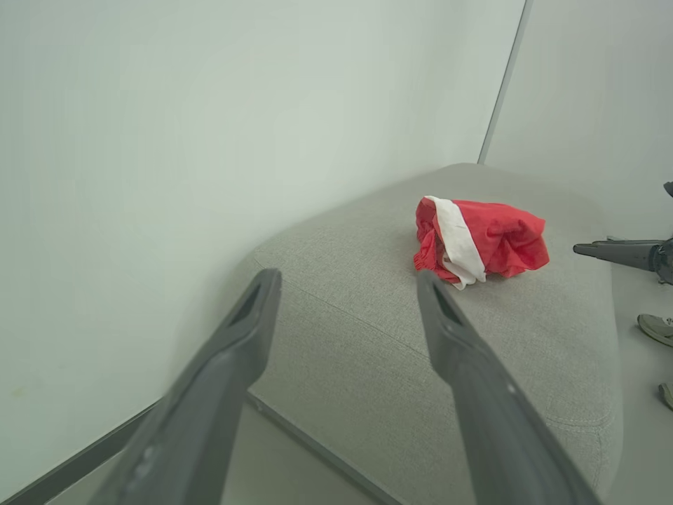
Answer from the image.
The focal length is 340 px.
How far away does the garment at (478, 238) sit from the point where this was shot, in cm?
Roughly 41.7 centimeters
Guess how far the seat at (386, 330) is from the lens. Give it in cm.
Roughly 40.9 centimeters
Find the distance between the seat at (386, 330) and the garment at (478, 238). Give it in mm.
Roughly 160 millimeters
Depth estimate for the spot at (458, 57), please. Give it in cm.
Roughly 102.5 centimeters
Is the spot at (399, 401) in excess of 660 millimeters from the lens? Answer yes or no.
No
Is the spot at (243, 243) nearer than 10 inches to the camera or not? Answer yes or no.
No
